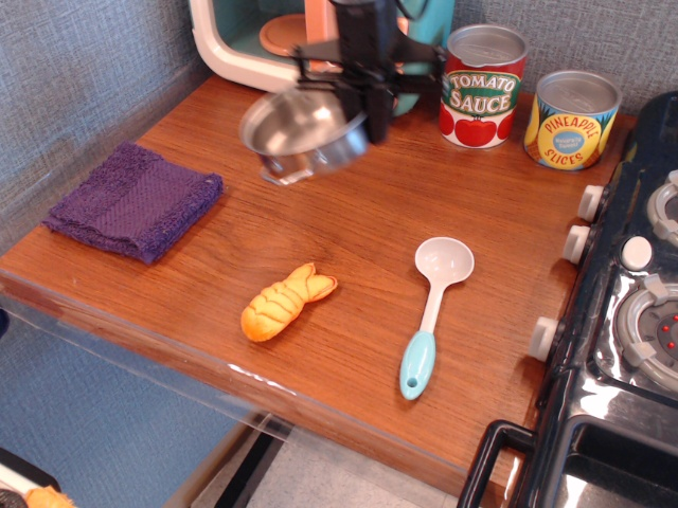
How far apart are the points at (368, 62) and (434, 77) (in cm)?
4.4
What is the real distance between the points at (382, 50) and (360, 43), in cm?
1.4
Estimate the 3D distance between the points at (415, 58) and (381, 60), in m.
0.02
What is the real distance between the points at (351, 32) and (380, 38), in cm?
1.9
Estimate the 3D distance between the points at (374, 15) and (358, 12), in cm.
1.0
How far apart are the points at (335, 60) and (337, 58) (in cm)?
0.2
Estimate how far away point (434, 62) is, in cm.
40.0
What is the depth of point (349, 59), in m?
0.41
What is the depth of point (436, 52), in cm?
40.4
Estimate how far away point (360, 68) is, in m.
0.41
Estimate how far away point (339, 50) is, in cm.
41.9
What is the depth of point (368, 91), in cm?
43.2
